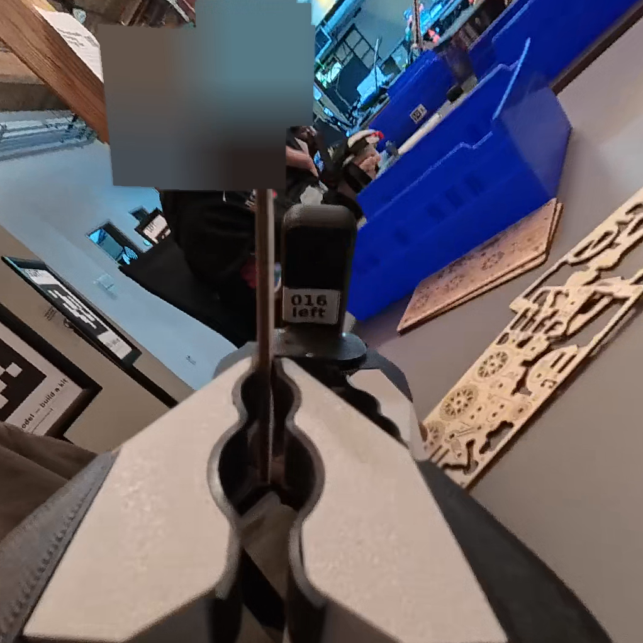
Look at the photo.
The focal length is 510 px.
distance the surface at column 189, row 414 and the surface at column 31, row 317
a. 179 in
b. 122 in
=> a
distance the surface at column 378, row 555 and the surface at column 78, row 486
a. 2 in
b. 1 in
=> a
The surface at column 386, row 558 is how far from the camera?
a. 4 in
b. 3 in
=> b
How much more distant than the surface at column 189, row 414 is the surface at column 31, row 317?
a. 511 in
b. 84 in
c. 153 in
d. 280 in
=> c
